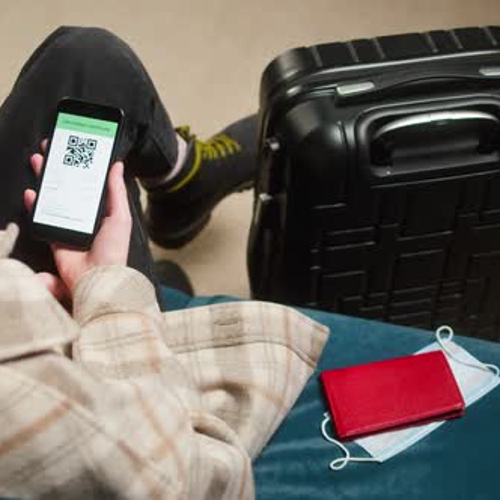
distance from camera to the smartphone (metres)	1.21
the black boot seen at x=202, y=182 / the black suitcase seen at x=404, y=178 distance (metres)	0.37
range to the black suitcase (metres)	1.21
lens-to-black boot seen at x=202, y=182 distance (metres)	1.51
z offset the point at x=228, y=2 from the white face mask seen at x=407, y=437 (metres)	0.85
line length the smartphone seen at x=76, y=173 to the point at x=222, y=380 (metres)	0.26
